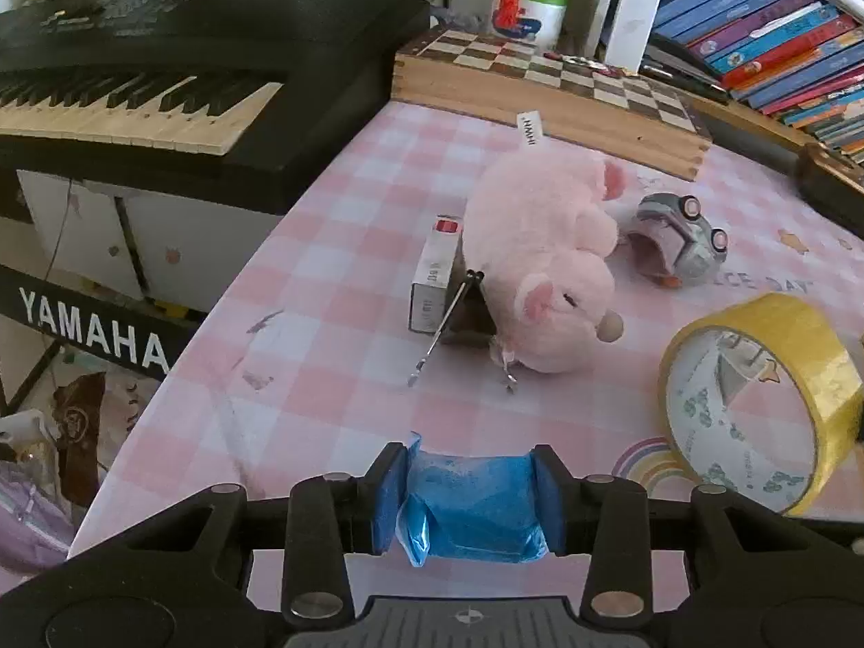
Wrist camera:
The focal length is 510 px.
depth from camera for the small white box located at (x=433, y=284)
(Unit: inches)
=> Maybe 8.6 inches.
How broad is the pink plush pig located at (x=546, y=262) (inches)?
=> Something like 2.6 inches.
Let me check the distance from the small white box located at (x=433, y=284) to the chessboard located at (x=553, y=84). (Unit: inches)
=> 10.8 inches
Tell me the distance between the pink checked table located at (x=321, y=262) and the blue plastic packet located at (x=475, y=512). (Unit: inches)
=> Close to 7.2 inches.
